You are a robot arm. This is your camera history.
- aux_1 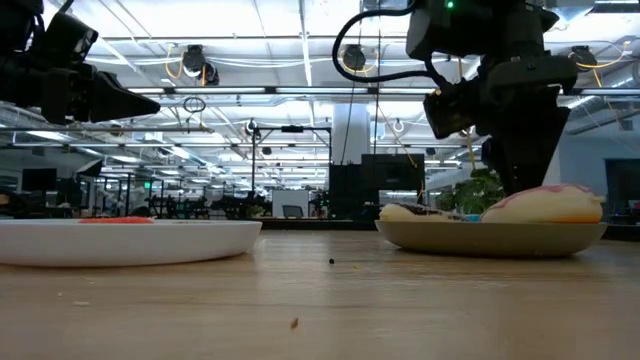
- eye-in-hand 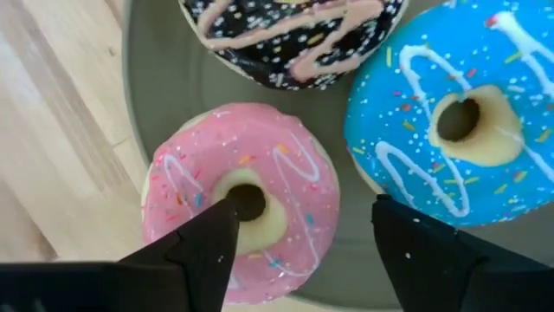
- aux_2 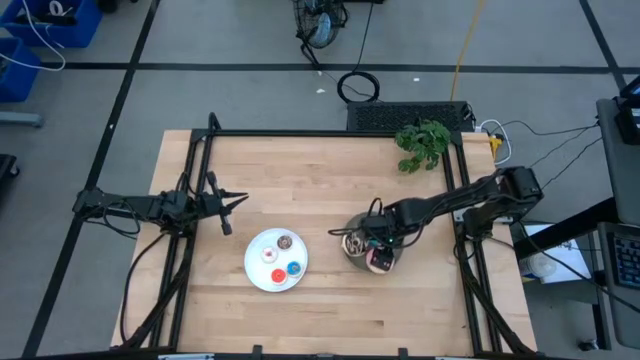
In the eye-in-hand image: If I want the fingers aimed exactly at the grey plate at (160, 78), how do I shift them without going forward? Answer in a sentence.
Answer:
Jog 6.8 cm left and 4.4 cm up.
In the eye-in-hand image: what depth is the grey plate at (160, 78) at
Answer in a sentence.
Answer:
That's 13.6 cm.
